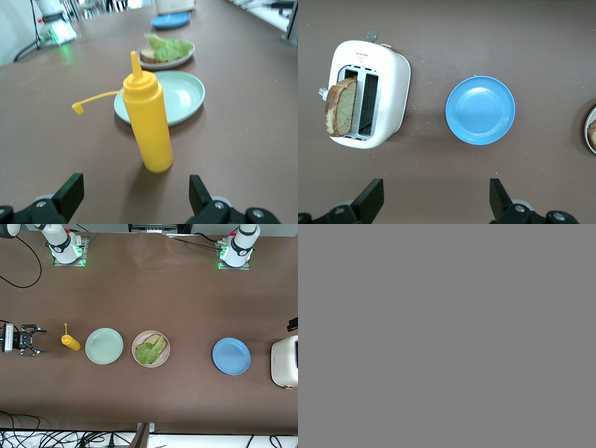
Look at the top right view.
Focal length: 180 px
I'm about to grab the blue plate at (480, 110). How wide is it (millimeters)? 199 mm
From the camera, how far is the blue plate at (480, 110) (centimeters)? 53.1 cm
